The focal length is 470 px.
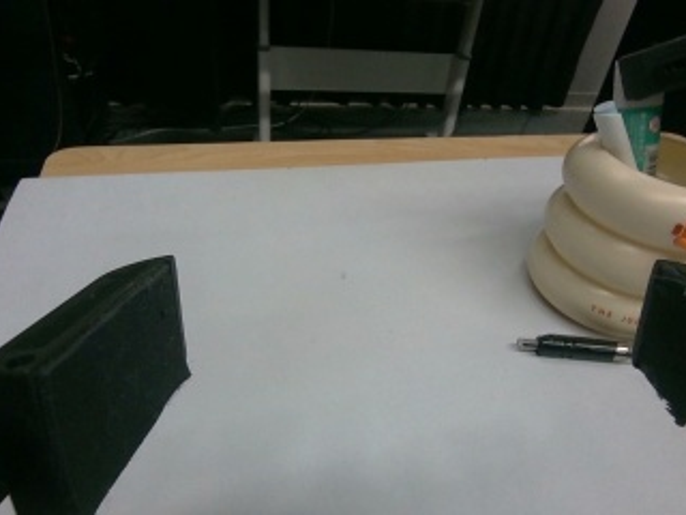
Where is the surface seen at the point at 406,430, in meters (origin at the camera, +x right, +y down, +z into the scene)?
(0.029, 0.080, 0.213)

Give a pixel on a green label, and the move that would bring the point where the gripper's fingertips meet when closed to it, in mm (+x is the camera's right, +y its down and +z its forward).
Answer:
(642,134), offset (147, -75, 131)

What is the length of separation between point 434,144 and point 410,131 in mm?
1592

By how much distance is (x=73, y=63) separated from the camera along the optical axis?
157.0 cm

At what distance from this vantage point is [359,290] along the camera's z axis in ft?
0.943

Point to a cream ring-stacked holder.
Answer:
(637,247)

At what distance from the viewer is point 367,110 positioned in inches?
85.73

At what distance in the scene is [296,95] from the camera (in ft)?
6.669

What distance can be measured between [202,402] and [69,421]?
166 millimetres

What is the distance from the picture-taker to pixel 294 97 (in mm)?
2037

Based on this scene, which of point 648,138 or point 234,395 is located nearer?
point 234,395

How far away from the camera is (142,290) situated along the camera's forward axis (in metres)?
0.076

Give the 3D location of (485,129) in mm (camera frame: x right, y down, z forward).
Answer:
(688, -614, 2209)

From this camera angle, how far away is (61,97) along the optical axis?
3.917 feet

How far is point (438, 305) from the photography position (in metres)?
0.283

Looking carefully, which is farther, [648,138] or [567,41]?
[567,41]

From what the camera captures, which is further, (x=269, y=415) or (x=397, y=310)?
(x=397, y=310)

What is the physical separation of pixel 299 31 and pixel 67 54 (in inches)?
31.59

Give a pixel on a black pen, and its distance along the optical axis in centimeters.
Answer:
(573,346), 25.4 centimeters

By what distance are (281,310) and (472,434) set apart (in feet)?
0.399
